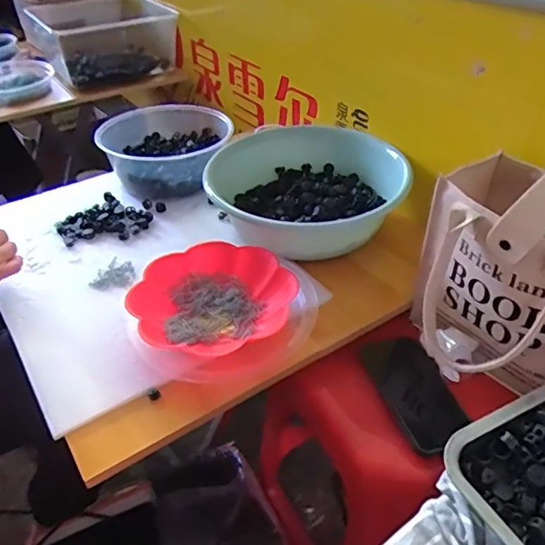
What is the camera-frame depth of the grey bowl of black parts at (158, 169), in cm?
94.6
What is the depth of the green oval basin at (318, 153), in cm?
80.6
